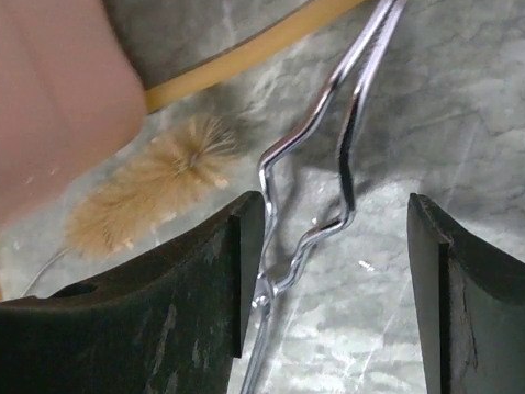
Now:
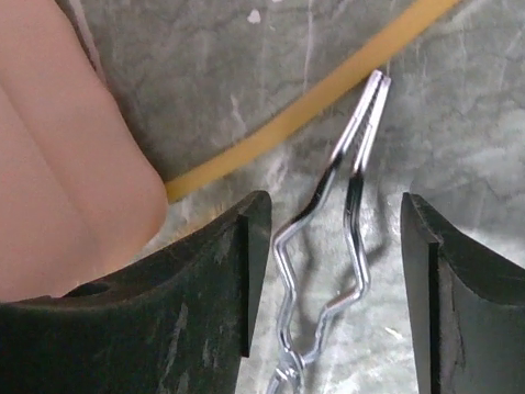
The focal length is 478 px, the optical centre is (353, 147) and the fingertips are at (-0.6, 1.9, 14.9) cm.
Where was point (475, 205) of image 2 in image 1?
[464, 138]
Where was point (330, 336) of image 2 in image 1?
[305, 266]
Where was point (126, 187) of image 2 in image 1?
[105, 95]
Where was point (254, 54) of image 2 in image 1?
out of view
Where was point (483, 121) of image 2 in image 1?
[485, 49]
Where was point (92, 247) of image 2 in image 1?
[64, 152]
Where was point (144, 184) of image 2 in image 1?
[124, 93]
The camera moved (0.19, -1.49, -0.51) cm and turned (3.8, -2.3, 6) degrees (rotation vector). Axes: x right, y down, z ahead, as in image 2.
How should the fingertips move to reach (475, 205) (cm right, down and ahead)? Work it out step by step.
Same point in image 1: (464, 138)
Lens distortion: small
Corrected for the turn = (464, 138) rotated by (-3.8, 2.3, -6) degrees = (485, 157)
Shift in y = 157 - 205 = -48 px
Pixels from centre = 157 - 147 = 10 px
Depth = (focal length * move down - pixels from centre * move ahead) / shift = (478 * (-1.49) - 10 * (-0.51)) / (-48) = (-712.22 - (-5.1)) / (-48) = -707.12 / (-48) = 14.7 cm
Right of the camera = (x - centre x) * depth / focal length = (475 - 353) * 14.7 / 478 = 3.8 cm
Down from the camera = (y - centre y) * depth / focal length = (205 - 147) * 14.7 / 478 = 1.8 cm
From the fingertips = (right, down, depth) - fingertips = (3.8, 1.8, 14.7) - (-0.6, 1.9, 14.9) = (4.4, -0.1, -0.2) cm
Between the fingers? maybe
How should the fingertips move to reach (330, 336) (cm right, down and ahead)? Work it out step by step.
Same point in image 1: (305, 266)
Lens distortion: small
Corrected for the turn = (305, 266) rotated by (-3.8, 2.3, -6) degrees = (338, 303)
Shift in y = 303 - 336 = -33 px
Pixels from centre = 303 - 147 = 156 px
Depth = (focal length * move down - pixels from centre * move ahead) / shift = (478 * (-1.49) - 156 * (-0.51)) / (-33) = (-712.22 - (-79.56)) / (-33) = -632.66 / (-33) = 19.2 cm
Right of the camera = (x - centre x) * depth / focal length = (330 - 353) * 19.2 / 478 = -0.9 cm
Down from the camera = (y - centre y) * depth / focal length = (336 - 147) * 19.2 / 478 = 7.6 cm
From the fingertips = (right, down, depth) - fingertips = (-0.9, 7.6, 19.2) - (-0.6, 1.9, 14.9) = (-0.3, 5.7, 4.3) cm
Between the fingers? no
